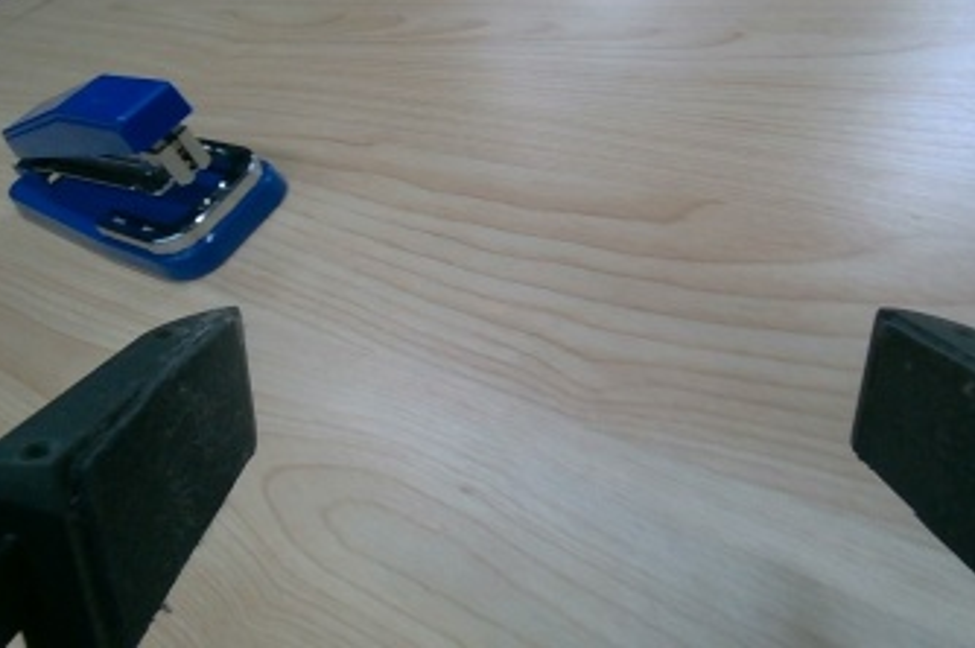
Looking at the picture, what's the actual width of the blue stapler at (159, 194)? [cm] It's about 8.8 cm across.
